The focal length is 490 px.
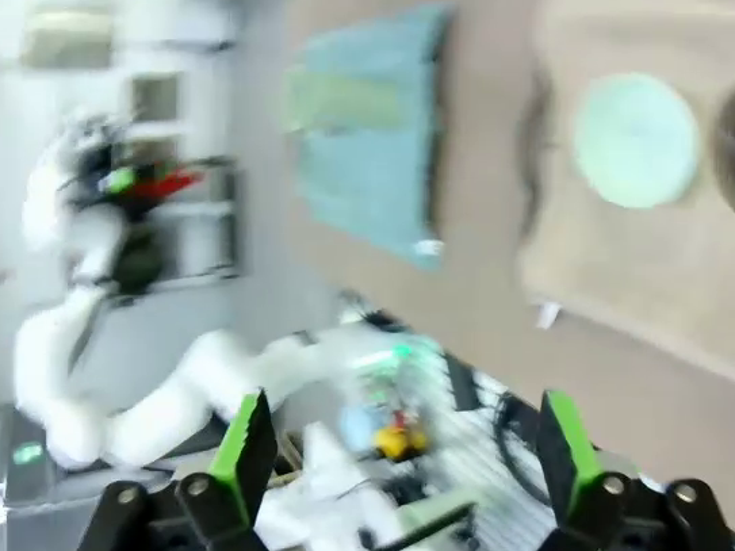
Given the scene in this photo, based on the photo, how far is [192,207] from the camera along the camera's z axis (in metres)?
4.053

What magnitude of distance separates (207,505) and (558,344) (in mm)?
496

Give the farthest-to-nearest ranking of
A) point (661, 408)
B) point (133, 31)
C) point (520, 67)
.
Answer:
1. point (133, 31)
2. point (520, 67)
3. point (661, 408)

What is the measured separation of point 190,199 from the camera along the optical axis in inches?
160.63

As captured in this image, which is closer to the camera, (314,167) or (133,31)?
(314,167)

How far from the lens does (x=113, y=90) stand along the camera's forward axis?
11.617 ft

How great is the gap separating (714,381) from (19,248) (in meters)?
4.530

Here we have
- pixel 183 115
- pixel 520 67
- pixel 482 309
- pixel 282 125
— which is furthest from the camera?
pixel 183 115

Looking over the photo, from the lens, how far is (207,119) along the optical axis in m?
4.051

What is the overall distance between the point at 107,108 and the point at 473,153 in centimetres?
397.6

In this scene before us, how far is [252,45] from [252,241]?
1.515 metres

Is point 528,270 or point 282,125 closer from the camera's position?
point 528,270

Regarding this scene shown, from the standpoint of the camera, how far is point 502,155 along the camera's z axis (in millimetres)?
553

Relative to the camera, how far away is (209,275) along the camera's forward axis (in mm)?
4296

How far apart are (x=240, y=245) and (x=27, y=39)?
260.7 cm

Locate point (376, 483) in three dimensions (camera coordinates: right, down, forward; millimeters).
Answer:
(18, 491, 1087)

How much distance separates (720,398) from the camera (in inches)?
14.00

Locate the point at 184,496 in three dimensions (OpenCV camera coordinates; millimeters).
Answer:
(-40, 47, 93)

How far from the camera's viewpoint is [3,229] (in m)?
3.329

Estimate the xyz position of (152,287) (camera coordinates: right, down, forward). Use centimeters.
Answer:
(-191.4, 10.6, 408.5)

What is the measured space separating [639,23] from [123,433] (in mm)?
1043

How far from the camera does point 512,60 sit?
515mm

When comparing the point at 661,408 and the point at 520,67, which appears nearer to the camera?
the point at 661,408
